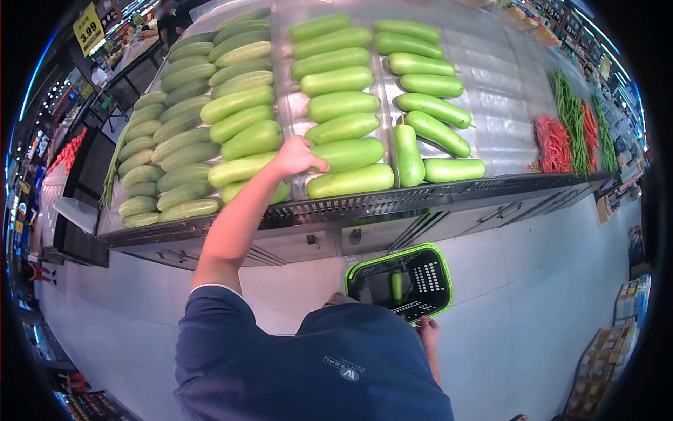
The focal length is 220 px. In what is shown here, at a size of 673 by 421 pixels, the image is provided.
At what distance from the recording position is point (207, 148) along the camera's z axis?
539 millimetres

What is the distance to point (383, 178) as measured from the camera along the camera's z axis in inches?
20.67

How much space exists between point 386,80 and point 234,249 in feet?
2.07

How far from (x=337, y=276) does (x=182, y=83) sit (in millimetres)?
1344

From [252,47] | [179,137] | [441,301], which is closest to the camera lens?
[252,47]

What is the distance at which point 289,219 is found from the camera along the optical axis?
642 mm

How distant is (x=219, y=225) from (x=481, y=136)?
0.81 metres

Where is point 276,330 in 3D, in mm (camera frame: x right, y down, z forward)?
(-394, 799, 1288)

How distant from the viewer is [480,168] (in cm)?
52.9

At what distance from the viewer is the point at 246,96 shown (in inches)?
18.97

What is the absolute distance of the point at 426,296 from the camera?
1207mm

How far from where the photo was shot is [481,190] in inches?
25.04

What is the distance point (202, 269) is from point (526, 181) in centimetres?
107.9

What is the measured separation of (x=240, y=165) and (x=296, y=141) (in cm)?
19.5

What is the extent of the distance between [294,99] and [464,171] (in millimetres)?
540

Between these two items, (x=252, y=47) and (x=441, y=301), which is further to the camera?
(x=441, y=301)

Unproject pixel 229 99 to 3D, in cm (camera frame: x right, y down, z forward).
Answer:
(-29.1, -31.9, 48.2)

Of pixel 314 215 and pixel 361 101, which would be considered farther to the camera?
pixel 314 215

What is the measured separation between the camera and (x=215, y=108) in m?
0.49

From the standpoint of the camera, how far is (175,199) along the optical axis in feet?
1.76

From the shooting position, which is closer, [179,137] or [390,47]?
[390,47]

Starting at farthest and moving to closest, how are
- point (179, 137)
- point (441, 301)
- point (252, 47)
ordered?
point (441, 301), point (179, 137), point (252, 47)

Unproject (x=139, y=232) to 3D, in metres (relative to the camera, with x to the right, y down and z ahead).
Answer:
(-0.752, 0.069, 0.573)
